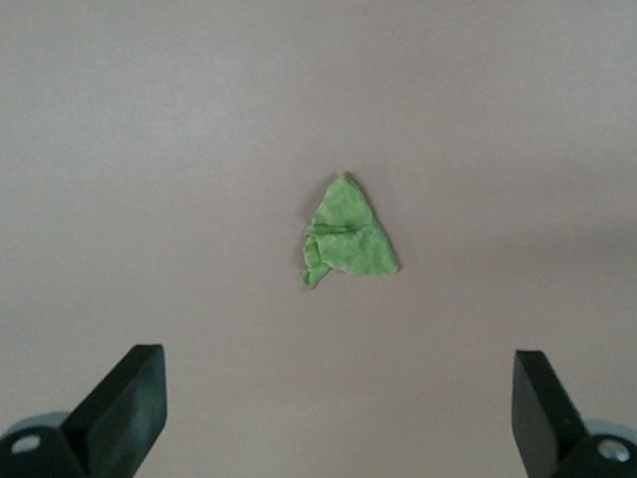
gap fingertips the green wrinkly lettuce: 44.5 cm
